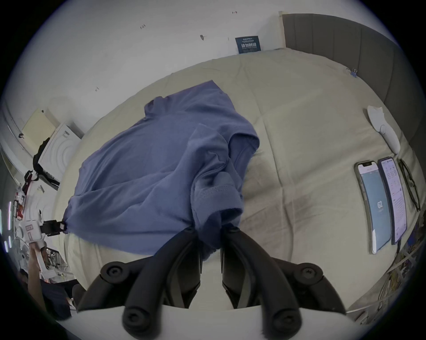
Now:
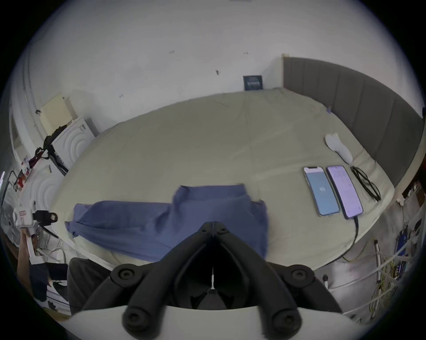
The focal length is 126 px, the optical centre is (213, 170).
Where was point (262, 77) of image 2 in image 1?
[259, 38]
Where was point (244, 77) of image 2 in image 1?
[237, 39]
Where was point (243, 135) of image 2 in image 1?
[246, 106]
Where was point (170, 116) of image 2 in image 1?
[148, 98]
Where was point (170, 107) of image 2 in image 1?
[150, 87]
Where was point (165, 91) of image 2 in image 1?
[144, 71]
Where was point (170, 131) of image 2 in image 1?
hidden
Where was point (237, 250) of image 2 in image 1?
on the gripper
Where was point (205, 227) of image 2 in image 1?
on the gripper
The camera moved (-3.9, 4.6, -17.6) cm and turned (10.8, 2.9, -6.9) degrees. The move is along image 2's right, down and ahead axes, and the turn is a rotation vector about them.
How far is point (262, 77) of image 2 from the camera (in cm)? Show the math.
In image 1: (259, 38)
Lens distortion: too large to triangulate
Estimated depth ≈ 88.0 cm
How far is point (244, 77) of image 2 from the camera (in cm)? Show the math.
In image 1: (237, 39)
Lens distortion: too large to triangulate
Estimated depth ≈ 89.1 cm
